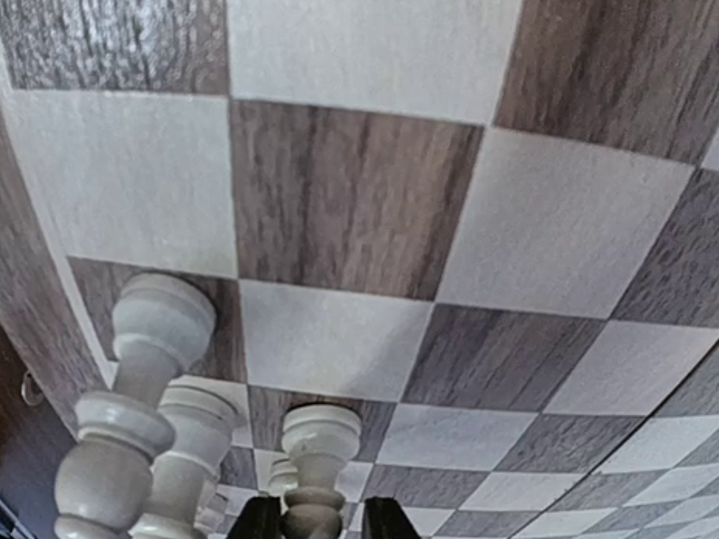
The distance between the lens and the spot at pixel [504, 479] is 12.8 centimetres.
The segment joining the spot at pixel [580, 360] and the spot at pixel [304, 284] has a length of 5.1 centimetres.
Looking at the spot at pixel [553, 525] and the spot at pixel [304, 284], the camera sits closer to the spot at pixel [304, 284].
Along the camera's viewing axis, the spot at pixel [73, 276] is 8.0 centimetres out.
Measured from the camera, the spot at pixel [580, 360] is 8.8 centimetres away.
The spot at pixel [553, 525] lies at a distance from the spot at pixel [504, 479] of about 5.5 centimetres.
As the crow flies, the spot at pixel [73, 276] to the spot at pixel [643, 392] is 11.1 centimetres.
